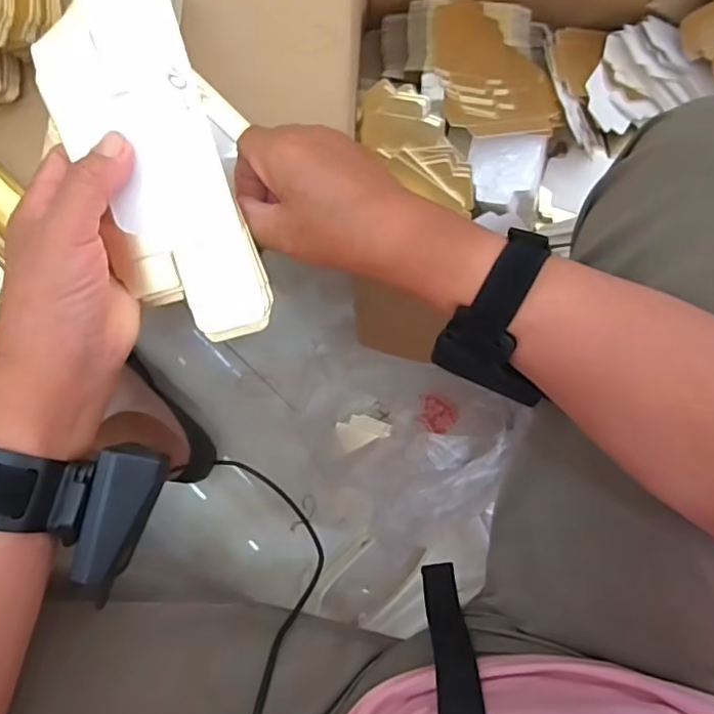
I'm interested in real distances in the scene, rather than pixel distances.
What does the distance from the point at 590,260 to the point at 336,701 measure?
1.088 ft

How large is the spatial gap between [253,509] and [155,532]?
12.9cm

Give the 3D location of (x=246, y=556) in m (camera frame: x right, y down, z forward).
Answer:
(-0.147, 0.271, 0.811)

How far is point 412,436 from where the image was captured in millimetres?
481

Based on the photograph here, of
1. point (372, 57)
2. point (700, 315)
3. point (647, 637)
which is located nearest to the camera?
point (700, 315)

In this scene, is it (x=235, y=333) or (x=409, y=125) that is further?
(x=409, y=125)

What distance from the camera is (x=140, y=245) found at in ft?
1.135

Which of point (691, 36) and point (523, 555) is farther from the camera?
point (691, 36)

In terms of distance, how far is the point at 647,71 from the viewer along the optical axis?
64.0 centimetres

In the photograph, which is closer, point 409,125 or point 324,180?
point 324,180

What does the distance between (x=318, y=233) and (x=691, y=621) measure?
0.987 feet

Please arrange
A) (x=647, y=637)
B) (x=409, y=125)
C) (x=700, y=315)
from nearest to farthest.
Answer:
(x=700, y=315) < (x=647, y=637) < (x=409, y=125)

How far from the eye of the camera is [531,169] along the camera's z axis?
61.8 centimetres

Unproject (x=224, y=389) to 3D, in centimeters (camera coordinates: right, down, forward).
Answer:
(-17.2, 4.2, 78.6)

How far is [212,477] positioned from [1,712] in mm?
525

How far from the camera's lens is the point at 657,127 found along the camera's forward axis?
32.4cm

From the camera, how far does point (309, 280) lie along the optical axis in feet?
2.530

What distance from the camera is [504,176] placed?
1.994 feet

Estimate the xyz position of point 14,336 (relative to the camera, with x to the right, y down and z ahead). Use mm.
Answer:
(-167, -11, 296)

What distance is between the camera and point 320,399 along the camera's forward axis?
65.8 cm

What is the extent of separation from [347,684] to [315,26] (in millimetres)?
507

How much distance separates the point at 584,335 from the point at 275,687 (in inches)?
12.11

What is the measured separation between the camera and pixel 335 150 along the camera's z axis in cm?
31.2
